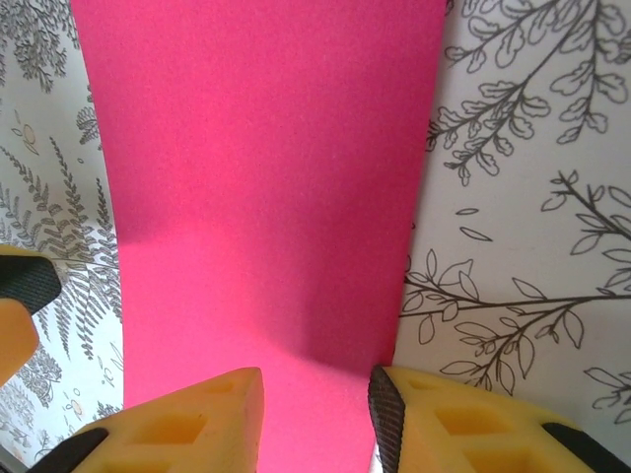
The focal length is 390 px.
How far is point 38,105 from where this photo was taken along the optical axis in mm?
136

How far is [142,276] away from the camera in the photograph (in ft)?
0.43

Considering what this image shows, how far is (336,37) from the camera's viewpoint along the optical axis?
0.07m

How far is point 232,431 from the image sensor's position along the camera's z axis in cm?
6.2

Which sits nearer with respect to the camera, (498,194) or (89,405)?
(498,194)

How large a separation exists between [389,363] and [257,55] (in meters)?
0.07

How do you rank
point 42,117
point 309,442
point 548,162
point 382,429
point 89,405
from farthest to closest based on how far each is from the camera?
point 89,405 > point 42,117 > point 309,442 > point 382,429 > point 548,162

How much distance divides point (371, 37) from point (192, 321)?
9.6 cm

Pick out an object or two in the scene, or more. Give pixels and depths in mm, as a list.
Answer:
- paper (266,168): 89 mm

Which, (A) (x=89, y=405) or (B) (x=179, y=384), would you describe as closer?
(B) (x=179, y=384)

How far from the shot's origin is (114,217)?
12.9cm

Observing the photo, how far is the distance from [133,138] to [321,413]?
0.310ft

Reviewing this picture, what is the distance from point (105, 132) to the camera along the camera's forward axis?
4.69 inches

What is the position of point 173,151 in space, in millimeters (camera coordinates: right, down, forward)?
(-39, -23, 104)

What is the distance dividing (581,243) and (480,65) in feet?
0.11

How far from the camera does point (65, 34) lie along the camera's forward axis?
0.12 m

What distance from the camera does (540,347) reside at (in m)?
0.07

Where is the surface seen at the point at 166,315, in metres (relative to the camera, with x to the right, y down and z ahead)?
(-0.051, 0.027, 0.129)
